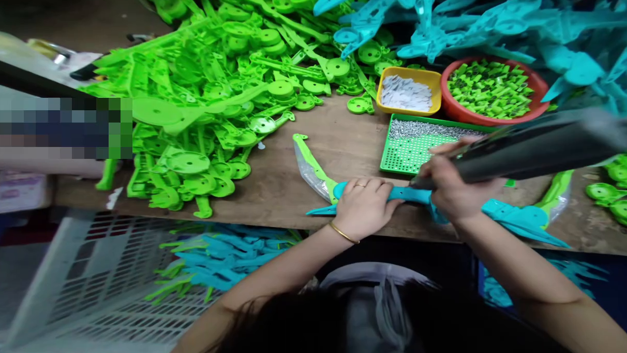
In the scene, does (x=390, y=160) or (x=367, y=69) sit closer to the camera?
(x=390, y=160)

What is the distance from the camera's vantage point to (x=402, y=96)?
11.20 inches

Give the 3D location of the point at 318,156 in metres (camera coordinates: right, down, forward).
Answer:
(0.011, -0.051, 0.339)

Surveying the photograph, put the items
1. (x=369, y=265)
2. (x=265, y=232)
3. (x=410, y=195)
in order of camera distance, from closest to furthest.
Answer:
1. (x=410, y=195)
2. (x=369, y=265)
3. (x=265, y=232)

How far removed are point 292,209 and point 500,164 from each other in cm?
31.0

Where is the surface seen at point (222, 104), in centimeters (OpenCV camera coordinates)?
(-13.0, -14.2, 30.4)

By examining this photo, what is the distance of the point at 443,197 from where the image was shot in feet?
0.45

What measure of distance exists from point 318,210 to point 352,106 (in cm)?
27.7

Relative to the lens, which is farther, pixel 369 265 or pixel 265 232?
pixel 265 232

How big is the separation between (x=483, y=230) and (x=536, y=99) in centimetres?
33.6

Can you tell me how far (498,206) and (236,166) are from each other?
0.48 m

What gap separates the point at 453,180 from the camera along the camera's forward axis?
0.13 m

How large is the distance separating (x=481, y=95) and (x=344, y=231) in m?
0.40

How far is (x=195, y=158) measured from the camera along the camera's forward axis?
32.6 centimetres

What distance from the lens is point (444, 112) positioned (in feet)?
0.87

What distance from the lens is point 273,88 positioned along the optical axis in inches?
13.39

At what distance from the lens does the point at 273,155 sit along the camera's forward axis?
1.200 feet

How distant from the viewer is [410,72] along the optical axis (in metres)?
0.28

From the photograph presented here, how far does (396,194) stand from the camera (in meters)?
0.26

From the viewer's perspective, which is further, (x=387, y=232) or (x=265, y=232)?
(x=265, y=232)

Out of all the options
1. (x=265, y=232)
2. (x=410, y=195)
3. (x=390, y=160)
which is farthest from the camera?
(x=265, y=232)

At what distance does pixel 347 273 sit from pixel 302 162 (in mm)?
312

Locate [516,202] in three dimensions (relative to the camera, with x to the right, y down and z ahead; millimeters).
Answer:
(387, 70, 226)
